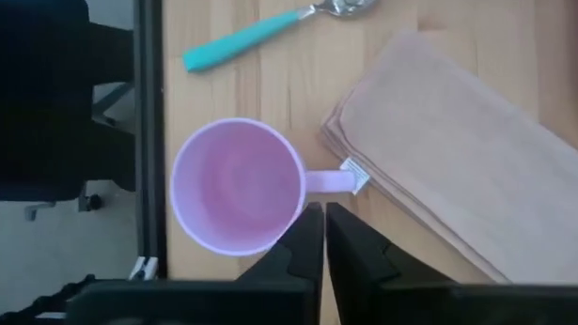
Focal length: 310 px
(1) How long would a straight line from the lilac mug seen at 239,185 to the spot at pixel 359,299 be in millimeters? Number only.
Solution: 229
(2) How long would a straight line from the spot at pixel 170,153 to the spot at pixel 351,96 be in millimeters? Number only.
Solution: 178
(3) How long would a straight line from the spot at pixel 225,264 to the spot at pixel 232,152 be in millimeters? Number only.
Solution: 108
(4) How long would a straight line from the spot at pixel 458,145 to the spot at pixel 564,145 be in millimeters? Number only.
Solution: 83
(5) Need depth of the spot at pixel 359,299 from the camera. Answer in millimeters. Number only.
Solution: 63
